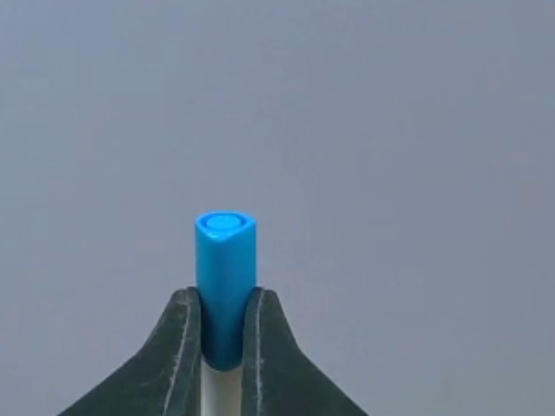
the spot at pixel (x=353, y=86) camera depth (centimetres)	39.1
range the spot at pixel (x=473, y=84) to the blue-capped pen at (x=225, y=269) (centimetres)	27.9
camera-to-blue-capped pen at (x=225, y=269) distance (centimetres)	13.4
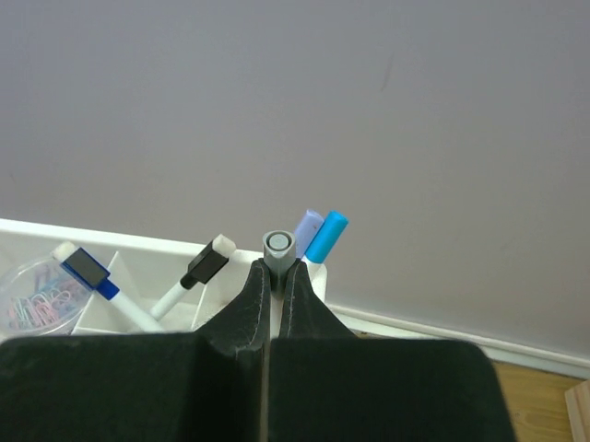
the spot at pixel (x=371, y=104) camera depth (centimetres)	28.9
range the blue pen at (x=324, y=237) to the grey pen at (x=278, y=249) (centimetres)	7.8
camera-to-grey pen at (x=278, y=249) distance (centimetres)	13.0
